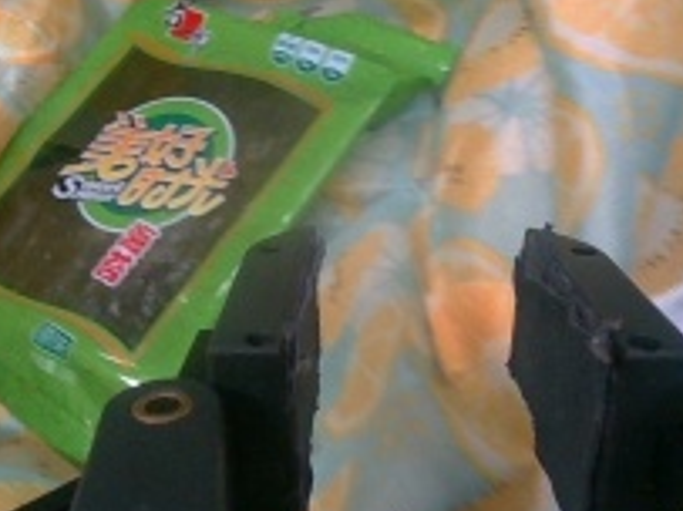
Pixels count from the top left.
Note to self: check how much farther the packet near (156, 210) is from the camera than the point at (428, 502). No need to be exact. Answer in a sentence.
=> Along the optical axis, the packet near (156, 210) lies beyond the point at (428, 502) by 8cm.
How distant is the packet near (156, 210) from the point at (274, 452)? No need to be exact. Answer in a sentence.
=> Taking depth into account, the point at (274, 452) and the packet near (156, 210) are 14cm apart.
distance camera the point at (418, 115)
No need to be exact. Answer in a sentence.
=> The point at (418, 115) is at a depth of 22cm.
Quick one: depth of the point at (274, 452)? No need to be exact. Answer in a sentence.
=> The depth of the point at (274, 452) is 8cm.
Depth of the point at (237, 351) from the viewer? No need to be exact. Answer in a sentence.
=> From the lens, the point at (237, 351) is about 8cm away.
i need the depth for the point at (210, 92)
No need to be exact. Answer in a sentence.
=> The point at (210, 92) appears at a camera distance of 22cm.
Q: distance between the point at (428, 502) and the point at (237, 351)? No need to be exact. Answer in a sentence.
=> The point at (428, 502) and the point at (237, 351) sit about 6cm from each other.
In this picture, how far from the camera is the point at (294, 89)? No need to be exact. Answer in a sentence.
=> The depth of the point at (294, 89) is 22cm.
